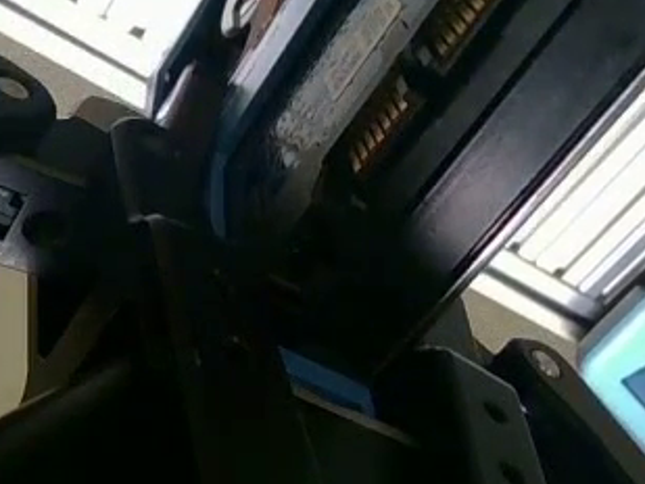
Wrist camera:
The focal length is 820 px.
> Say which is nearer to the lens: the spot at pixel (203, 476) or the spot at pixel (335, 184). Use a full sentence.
Between the spot at pixel (203, 476) and the spot at pixel (335, 184), the one more in the foreground is the spot at pixel (203, 476).
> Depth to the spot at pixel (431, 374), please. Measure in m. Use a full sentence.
The distance from the camera to the spot at pixel (431, 374) is 0.103 m.
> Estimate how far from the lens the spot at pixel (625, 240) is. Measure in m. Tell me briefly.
The depth of the spot at pixel (625, 240) is 0.557 m.
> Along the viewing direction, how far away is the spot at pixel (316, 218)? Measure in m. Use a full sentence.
The camera sees the spot at pixel (316, 218) at a depth of 0.104 m.
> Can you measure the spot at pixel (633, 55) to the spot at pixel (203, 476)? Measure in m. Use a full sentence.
A straight line from the spot at pixel (633, 55) to the spot at pixel (203, 476) would be 0.061 m long.
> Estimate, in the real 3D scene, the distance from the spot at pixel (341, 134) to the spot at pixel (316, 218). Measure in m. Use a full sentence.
Going straight from the spot at pixel (341, 134) to the spot at pixel (316, 218) covers 0.011 m.
